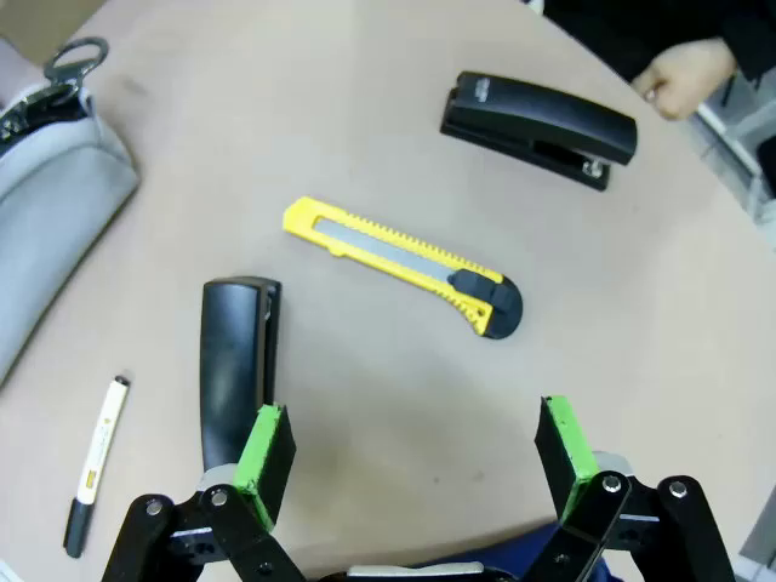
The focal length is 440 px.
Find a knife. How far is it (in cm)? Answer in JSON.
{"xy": [405, 264], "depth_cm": 24.8}
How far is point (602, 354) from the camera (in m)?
0.259
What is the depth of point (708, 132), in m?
1.427
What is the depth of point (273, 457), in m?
0.116
